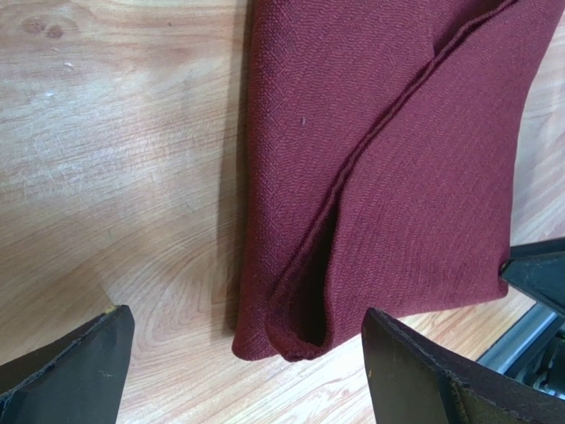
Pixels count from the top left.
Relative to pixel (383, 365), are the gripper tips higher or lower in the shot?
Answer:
Higher.
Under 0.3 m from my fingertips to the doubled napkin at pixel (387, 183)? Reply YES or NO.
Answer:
YES.
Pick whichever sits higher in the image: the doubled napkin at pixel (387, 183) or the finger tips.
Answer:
The doubled napkin at pixel (387, 183).
